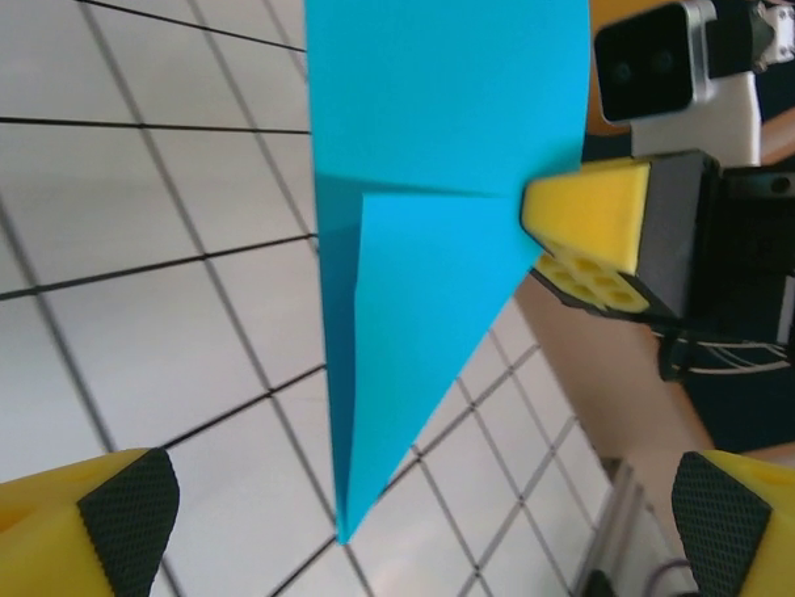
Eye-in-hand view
> Advance the TCP 0.05 m along its approach direction: would it remain short of the thin teal-blue paper sheet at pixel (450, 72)?
A: Yes
B: No
A
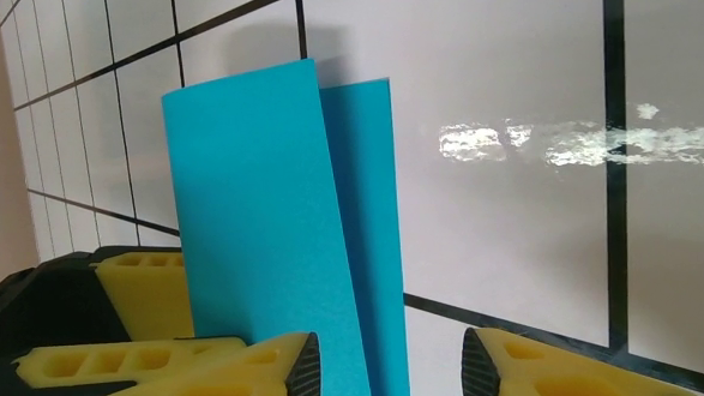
> Advance the TCP 0.1 m along its approach direction: would it remain short of the teal paper at pixel (259, 220)?
A: No
B: Yes
A
